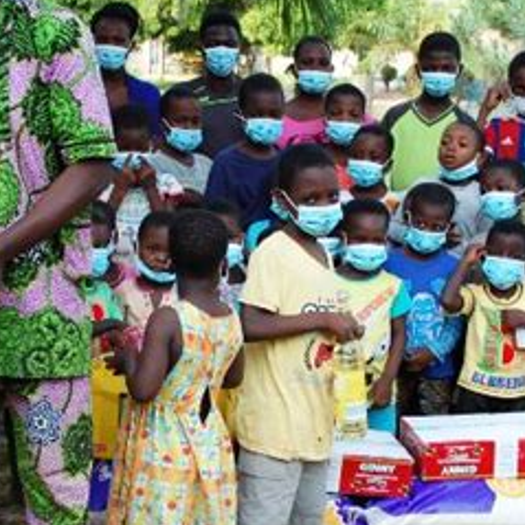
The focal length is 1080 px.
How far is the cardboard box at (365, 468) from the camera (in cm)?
376.4
